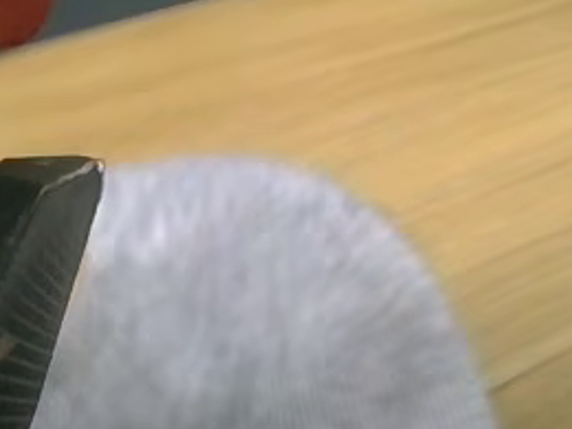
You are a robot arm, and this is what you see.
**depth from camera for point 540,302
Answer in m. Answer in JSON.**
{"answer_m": 0.166}

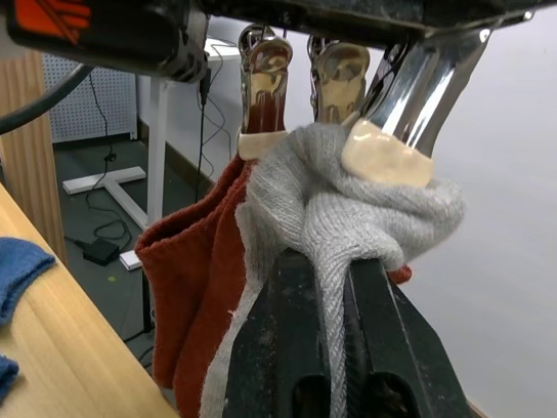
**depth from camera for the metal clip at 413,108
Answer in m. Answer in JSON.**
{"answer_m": 0.085}

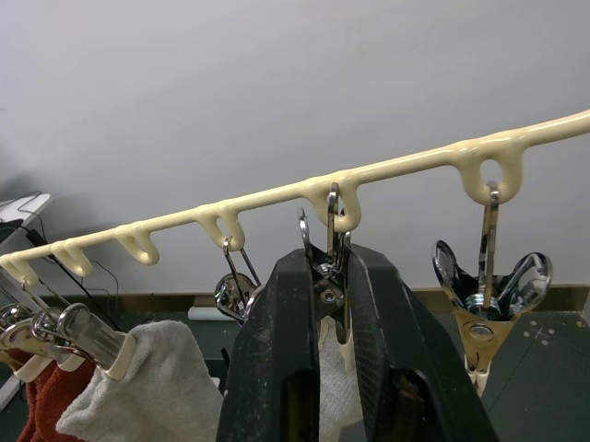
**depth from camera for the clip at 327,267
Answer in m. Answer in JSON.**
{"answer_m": 0.100}

